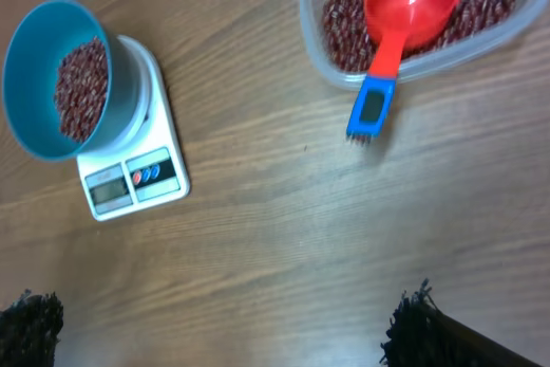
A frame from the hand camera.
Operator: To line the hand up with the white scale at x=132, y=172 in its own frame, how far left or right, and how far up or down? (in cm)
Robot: Left: 12.3 cm, down: 8.8 cm.
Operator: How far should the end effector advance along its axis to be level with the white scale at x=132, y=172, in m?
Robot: 0.323 m.
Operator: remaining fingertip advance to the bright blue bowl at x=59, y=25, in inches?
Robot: 14.1 in.
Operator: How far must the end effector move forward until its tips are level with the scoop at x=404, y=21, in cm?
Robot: 21.5 cm.
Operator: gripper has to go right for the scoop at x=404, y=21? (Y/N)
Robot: Y.
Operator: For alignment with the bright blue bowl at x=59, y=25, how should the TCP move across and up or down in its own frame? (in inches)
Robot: Left: 7.8 in, up: 3.1 in.
